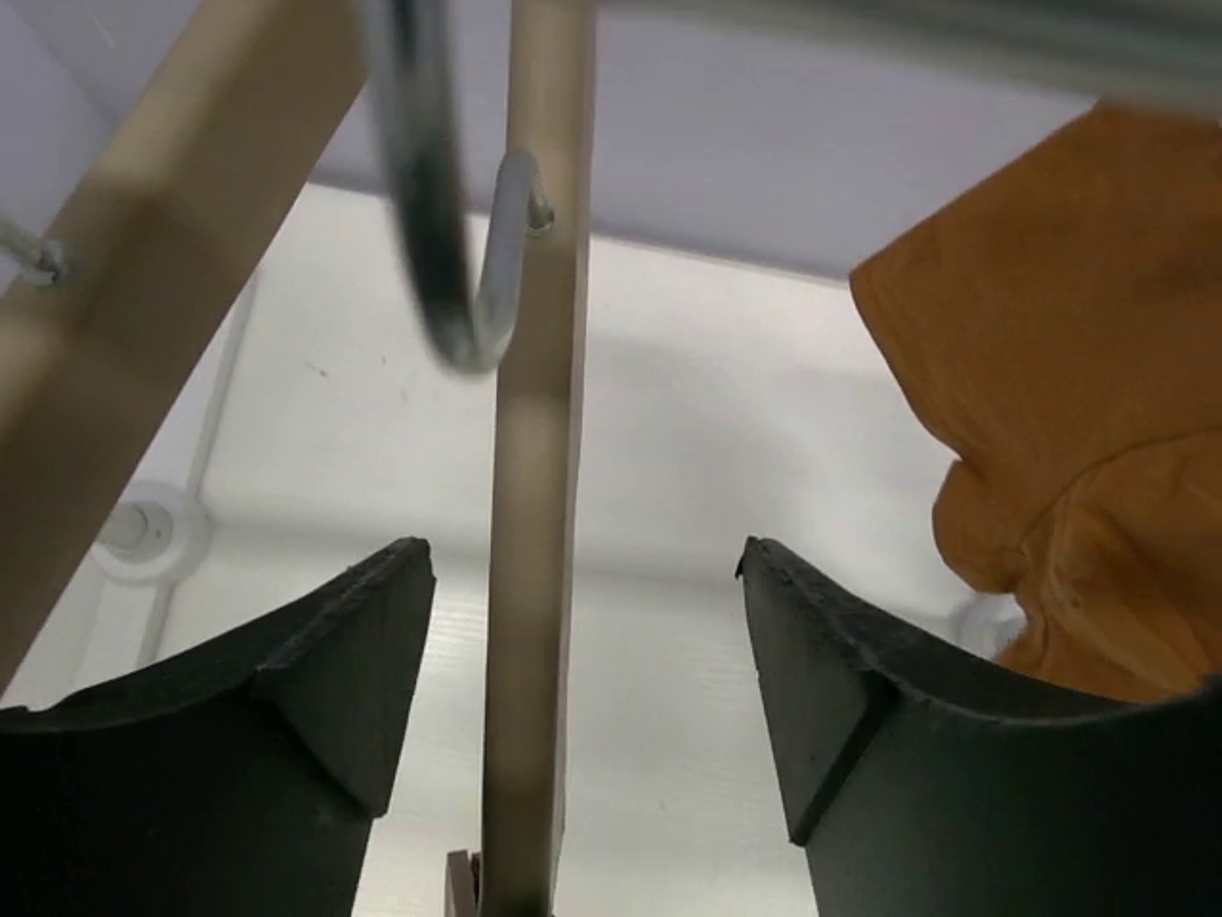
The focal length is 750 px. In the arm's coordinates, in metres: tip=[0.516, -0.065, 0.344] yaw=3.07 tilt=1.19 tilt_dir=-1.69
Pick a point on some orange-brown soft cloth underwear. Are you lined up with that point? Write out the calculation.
Orange-brown soft cloth underwear: pixel (1045, 316)
Going straight down, the gripper lands at: (545, 650)
Error right in the picture ≈ 0.159 m
Error up in the picture ≈ 0.093 m
Picture right, in the arm's axes = (cos(yaw), sin(yaw)) = (cos(3.07), sin(3.07)) = (-0.997, 0.072)
Picture up, in the arm's axes = (-sin(yaw), cos(yaw)) = (-0.072, -0.997)
Move = error right × picture right + error up × picture up = 0.159 × (-0.997, 0.072) + 0.093 × (-0.072, -0.997) = (-0.165, -0.081) m
Goal = tip + move = (0.516, -0.065) + (-0.165, -0.081) = (0.351, -0.146) m
Length of the move = √((-0.165)² + (-0.081)²) = 0.184 m
Lined up (within 0.02 m)? 0.184 ≥ 0.02, so no
